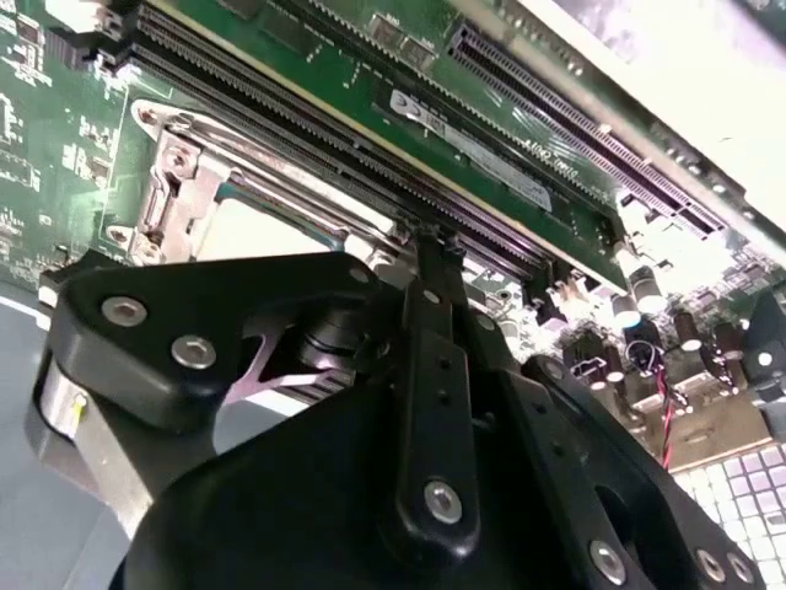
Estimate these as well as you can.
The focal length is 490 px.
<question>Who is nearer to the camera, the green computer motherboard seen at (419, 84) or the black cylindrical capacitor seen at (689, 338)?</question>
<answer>The green computer motherboard</answer>
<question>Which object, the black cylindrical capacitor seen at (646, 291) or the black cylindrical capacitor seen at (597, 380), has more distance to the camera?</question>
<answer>The black cylindrical capacitor seen at (597, 380)</answer>
